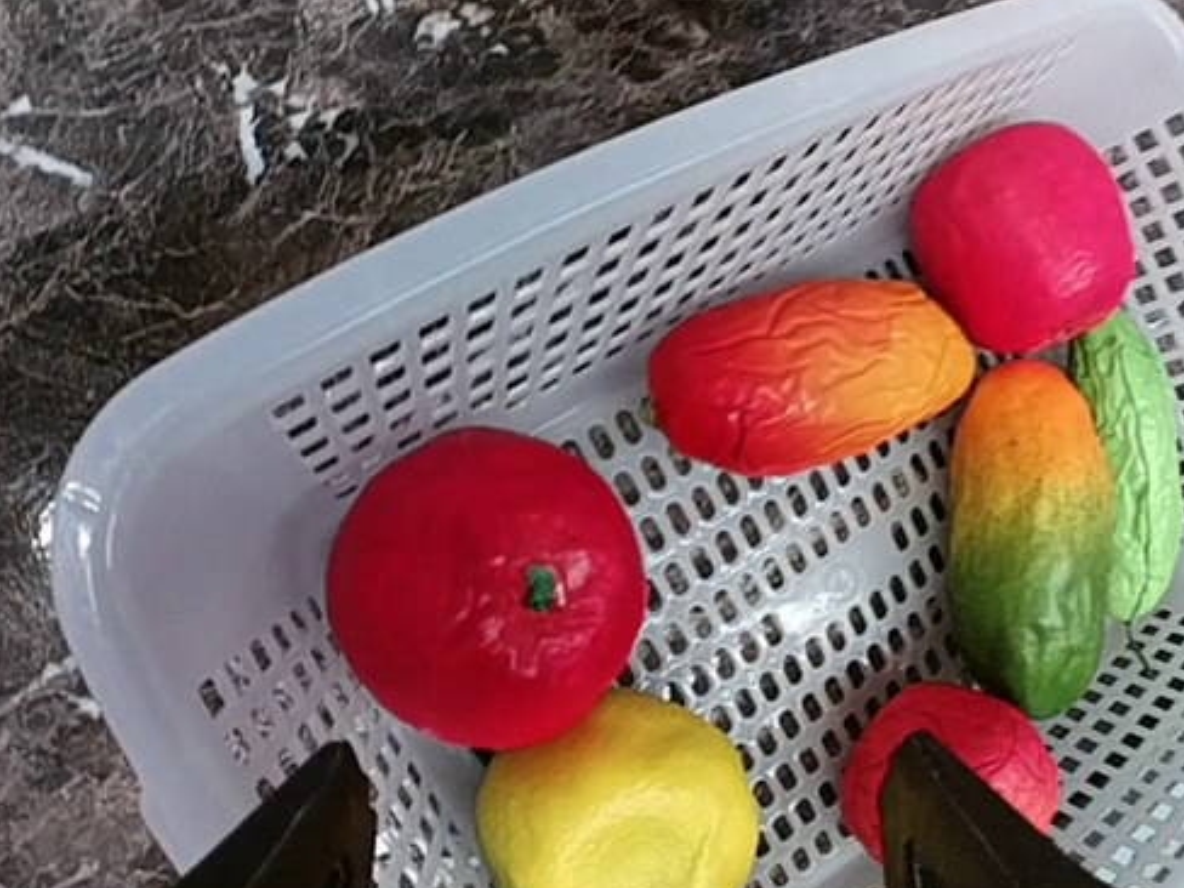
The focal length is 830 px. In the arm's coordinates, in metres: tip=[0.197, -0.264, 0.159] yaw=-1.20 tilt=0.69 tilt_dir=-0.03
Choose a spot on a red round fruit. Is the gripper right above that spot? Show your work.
Red round fruit: pixel (486, 588)
Spot straight below the gripper: (519, 680)
Offset right in the image ≈ -0.006 m
Offset up in the image ≈ 0.020 m
Image right, in the arm's axes = (cos(yaw), sin(yaw)) = (cos(-1.20), sin(-1.20)) = (0.362, -0.932)
Image up, in the arm's axes = (-sin(yaw), cos(yaw)) = (0.932, 0.362)
Move = offset right · image right + offset up · image up = -0.006 · (0.362, -0.932) + 0.020 · (0.932, 0.362) = (0.016, 0.013) m
New position = tip + move = (0.197, -0.264) + (0.016, 0.013) = (0.213, -0.251) m
Length of the move = √(0.016² + 0.013²) = 0.021 m
Lined up (within 0.02 m)? 0.021 ≥ 0.02, so no
